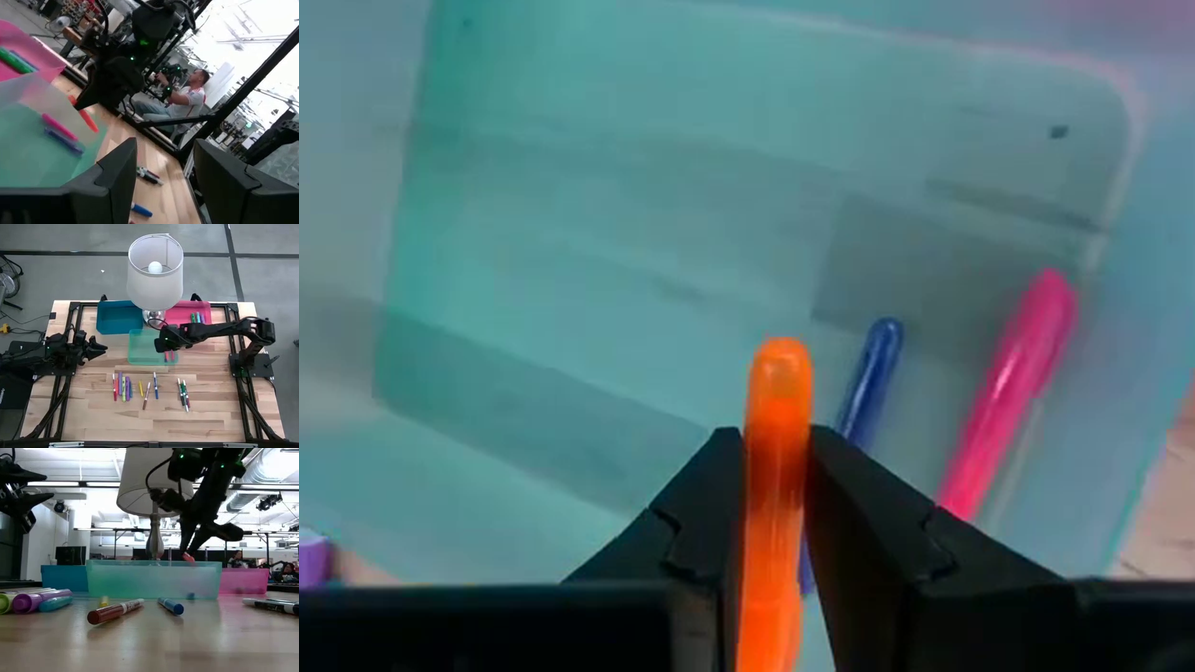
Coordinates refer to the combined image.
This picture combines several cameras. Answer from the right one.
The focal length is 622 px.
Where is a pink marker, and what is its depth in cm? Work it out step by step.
Pixel: (1010, 391)
Edges: (985, 383), (1029, 405)
Apparent span = √((1029 - 985)² + (405 - 383)²) = 49 px
True span ≈ 1.2 cm
Depth = focal length × true span / apparent span = 622 × 1.2 / 49 = 15.2 cm
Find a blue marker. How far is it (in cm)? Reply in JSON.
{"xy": [863, 379], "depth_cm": 17.9}
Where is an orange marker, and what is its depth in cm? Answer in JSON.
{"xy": [777, 391], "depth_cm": 11.1}
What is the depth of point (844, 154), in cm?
18.0
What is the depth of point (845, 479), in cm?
8.3
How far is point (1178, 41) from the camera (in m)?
0.15
